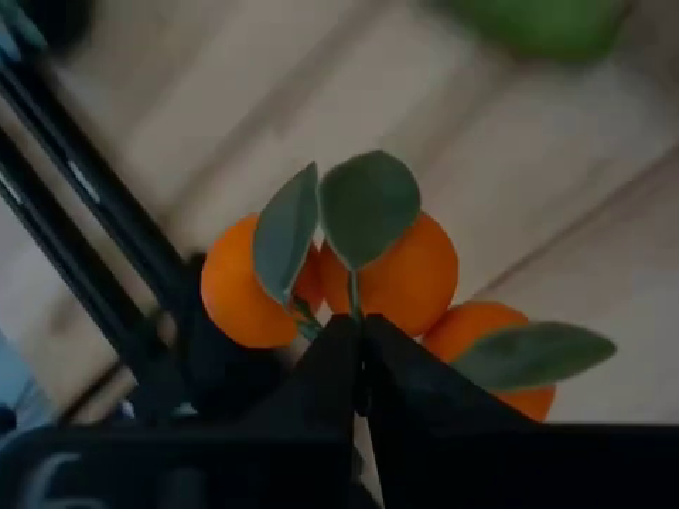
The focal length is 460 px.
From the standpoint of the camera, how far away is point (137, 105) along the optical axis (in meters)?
0.287

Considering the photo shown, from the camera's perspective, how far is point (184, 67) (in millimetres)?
273

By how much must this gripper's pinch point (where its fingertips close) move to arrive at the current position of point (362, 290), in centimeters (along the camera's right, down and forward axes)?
(0.2, -1.0, 2.2)

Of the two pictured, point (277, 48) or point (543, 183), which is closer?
point (543, 183)

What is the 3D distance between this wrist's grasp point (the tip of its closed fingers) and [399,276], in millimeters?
29

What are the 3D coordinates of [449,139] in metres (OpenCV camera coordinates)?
(0.055, -0.058, 0.232)

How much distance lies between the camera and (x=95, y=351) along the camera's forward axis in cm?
31.5

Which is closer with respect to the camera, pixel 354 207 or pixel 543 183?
pixel 354 207

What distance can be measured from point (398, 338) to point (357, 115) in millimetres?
180

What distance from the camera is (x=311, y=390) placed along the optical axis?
0.221 feet

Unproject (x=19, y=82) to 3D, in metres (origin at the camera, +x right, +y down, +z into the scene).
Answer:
(-0.212, -0.114, 0.291)

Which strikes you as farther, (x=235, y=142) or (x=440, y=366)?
(x=235, y=142)

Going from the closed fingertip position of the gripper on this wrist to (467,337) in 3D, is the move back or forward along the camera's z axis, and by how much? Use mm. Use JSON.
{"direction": "forward", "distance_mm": 26}

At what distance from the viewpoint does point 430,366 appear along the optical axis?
0.253ft

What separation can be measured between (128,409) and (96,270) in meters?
0.095

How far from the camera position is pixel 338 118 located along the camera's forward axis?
248 mm

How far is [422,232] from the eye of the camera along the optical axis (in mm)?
137

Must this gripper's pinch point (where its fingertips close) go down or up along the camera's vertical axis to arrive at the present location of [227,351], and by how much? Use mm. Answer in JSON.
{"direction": "down", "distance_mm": 36}

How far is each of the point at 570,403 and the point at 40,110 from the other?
0.362 m

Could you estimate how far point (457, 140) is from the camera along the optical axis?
9.11 inches

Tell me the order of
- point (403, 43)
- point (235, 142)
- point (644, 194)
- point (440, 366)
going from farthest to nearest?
point (235, 142) > point (403, 43) > point (644, 194) > point (440, 366)

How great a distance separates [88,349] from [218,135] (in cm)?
18.2

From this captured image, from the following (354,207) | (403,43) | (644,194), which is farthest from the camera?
(403,43)

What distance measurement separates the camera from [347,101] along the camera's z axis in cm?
24.6

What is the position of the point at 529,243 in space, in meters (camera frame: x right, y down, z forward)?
(0.093, -0.005, 0.227)

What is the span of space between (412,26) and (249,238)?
0.500 ft

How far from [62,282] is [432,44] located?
0.283 metres
